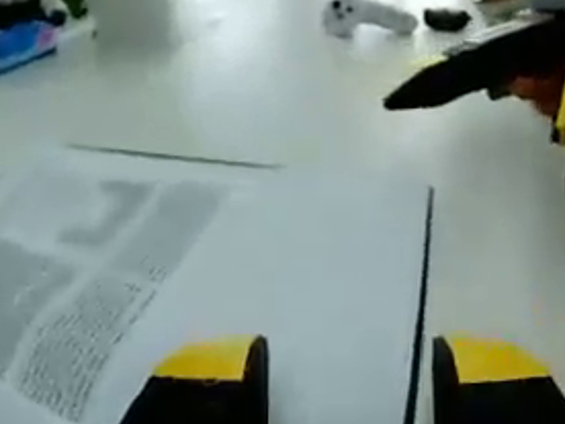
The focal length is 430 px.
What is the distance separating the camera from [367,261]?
19.6 centimetres

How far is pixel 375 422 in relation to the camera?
132 millimetres

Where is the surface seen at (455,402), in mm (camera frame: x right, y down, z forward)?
(34, 40, 79)

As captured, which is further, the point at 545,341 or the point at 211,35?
the point at 211,35

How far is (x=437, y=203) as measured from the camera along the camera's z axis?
0.763 feet

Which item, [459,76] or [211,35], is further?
[211,35]

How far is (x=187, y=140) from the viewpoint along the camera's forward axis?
1.063 feet

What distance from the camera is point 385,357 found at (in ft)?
0.504

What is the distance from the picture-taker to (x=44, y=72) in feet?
1.837

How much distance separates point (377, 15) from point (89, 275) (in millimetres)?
497

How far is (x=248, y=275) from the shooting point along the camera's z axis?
0.642 ft

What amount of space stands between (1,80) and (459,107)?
0.666 metres

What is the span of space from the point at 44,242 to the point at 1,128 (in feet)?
0.868

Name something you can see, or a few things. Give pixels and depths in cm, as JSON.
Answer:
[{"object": "bound document", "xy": [181, 273], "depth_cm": 19.9}, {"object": "white table", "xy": [283, 78], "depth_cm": 42.1}]

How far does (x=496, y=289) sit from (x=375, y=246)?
2.40 inches

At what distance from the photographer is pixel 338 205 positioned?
235 millimetres

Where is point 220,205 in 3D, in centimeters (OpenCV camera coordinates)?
(-3.5, -0.3, 24.4)

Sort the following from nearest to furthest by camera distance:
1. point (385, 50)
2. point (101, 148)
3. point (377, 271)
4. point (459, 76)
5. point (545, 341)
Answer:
point (545, 341) < point (377, 271) < point (459, 76) < point (101, 148) < point (385, 50)
